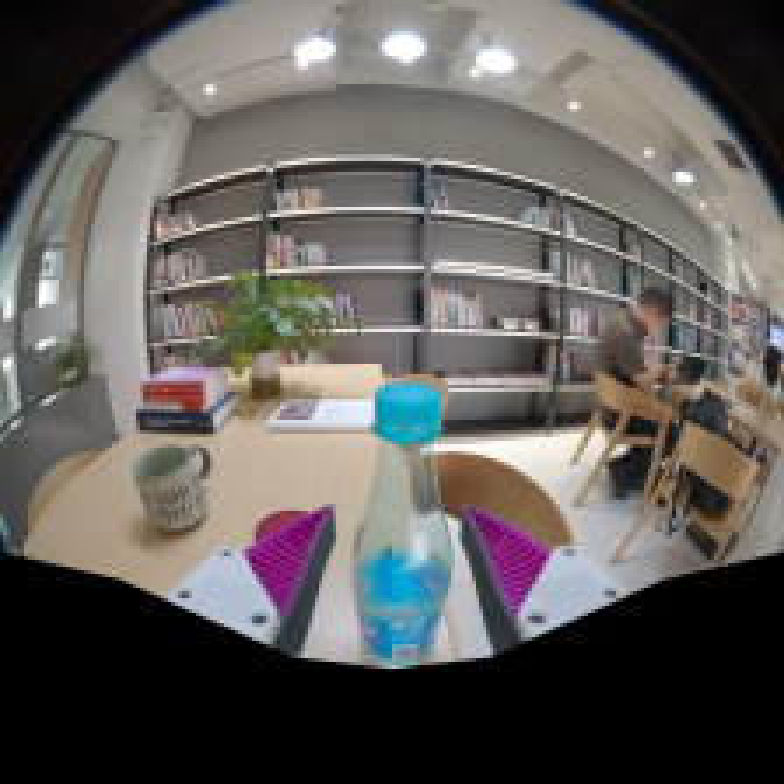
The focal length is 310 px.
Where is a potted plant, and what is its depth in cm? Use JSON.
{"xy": [257, 323], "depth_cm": 69.1}
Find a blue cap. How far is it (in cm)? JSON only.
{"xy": [404, 411], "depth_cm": 12.8}
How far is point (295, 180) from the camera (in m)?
1.856
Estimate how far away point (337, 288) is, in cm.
214.2
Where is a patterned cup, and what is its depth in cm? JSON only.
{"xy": [166, 477], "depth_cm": 27.6}
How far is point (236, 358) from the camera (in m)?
0.937
